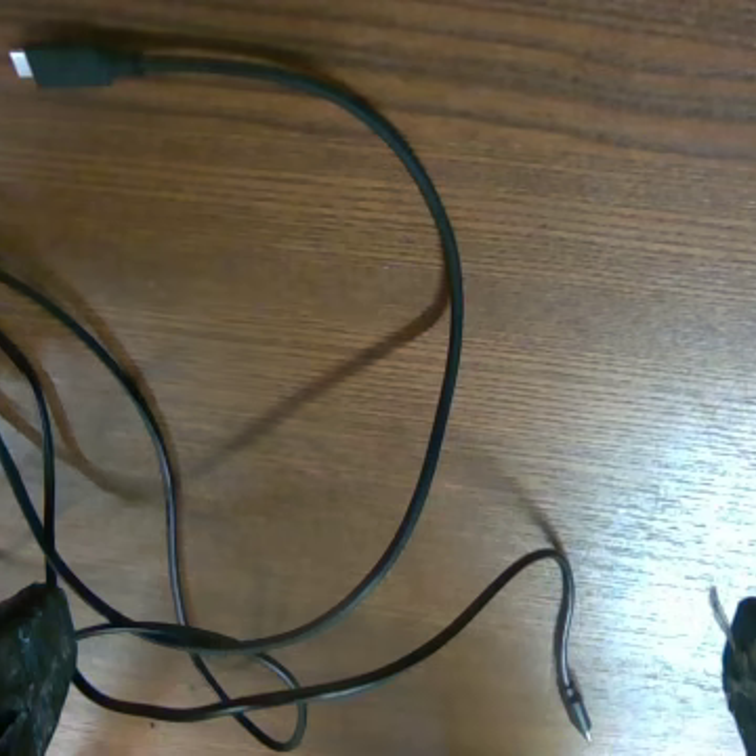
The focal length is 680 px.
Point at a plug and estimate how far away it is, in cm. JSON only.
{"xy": [57, 61], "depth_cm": 19.9}
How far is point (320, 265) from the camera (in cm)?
21.6
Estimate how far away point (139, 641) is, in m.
0.285
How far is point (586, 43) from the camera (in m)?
0.185
